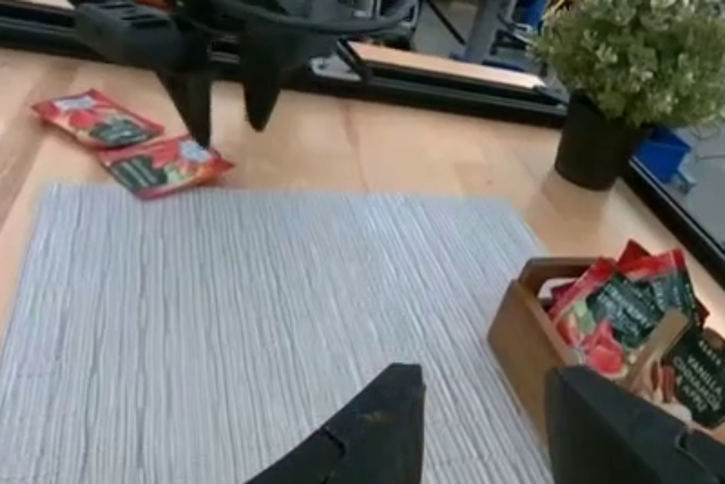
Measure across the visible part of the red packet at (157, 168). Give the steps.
True span ~ 7.6 cm
Edges: (115, 177), (220, 156)
Span in pixels = sqrt((220 - 115)**2 + (177 - 156)**2) = 107 px
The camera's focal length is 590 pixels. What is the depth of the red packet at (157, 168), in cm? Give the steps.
Distance from the camera = focal length * true span / span in pixels = 590 * 7.6 / 107 = 41.9 cm
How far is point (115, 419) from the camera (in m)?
0.267
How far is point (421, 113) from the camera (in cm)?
63.9
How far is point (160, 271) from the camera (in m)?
0.349
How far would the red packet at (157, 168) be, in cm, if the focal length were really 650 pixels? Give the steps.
Distance from the camera = focal length * true span / span in pixels = 650 * 7.6 / 107 = 46.2 cm
